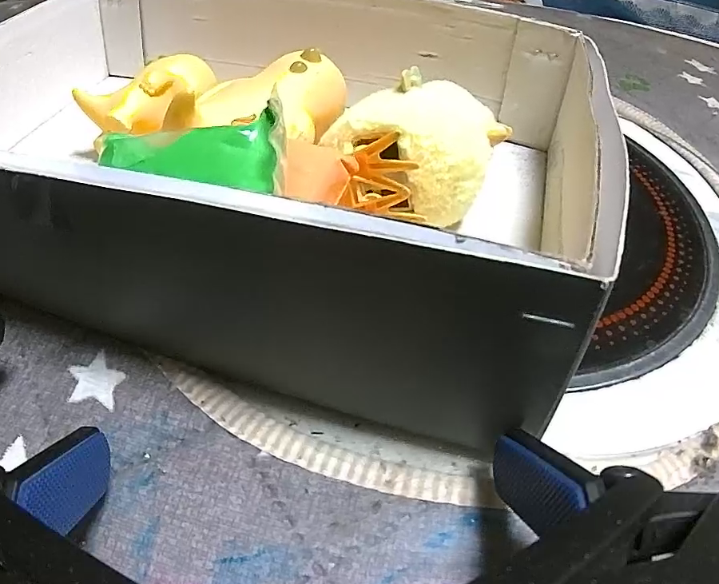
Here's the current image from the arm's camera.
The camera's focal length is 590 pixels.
> Which of these is closer to the viewer: the point at 48,324 or the point at 345,244?
Should be the point at 345,244.
> which is deeper the point at 594,295 or the point at 451,385
I'd go with the point at 451,385.
> need distance the point at 594,295 to the point at 164,299
Roughly is fine.
I get 11 centimeters.
> Depth of the point at 36,218 from the viewer? Roughly is fine.
Close to 15 centimeters.
> distance from camera to the point at 164,299? Roughly is fine.
Depth: 16 centimeters.
> please estimate depth for the point at 261,501
Roughly is fine.
It's roughly 15 centimeters from the lens.
> How far is it from the point at 36,218 over to the point at 261,501? Roughly is fine.
Roughly 10 centimeters.
